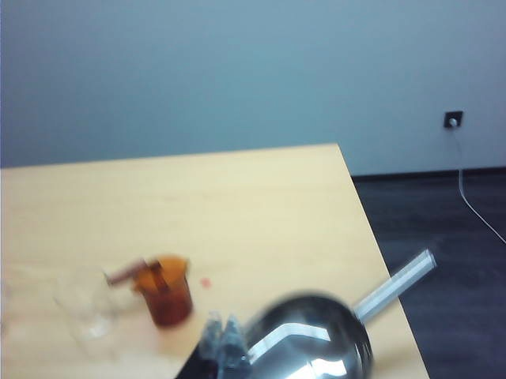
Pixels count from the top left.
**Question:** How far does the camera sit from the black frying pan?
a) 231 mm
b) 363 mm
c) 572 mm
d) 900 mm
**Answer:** b

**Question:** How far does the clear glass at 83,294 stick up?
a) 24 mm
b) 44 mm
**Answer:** a

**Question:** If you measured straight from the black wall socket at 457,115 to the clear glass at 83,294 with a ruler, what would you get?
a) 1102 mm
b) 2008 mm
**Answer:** b

